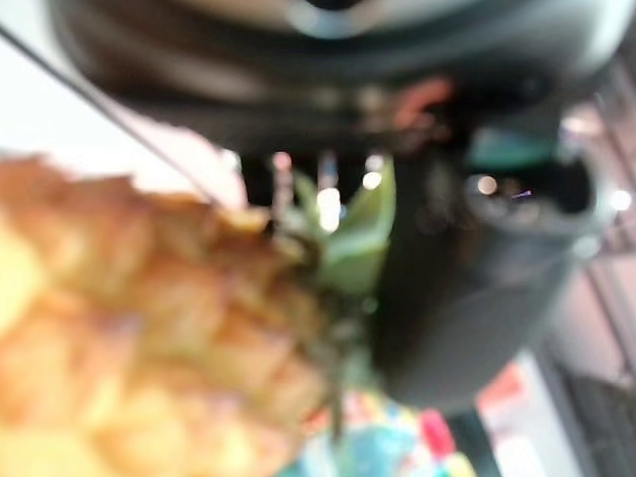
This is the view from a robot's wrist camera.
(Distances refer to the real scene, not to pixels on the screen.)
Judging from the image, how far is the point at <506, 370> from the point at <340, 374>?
3.8 centimetres
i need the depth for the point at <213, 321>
6.3 centimetres
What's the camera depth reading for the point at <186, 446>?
5.5 centimetres
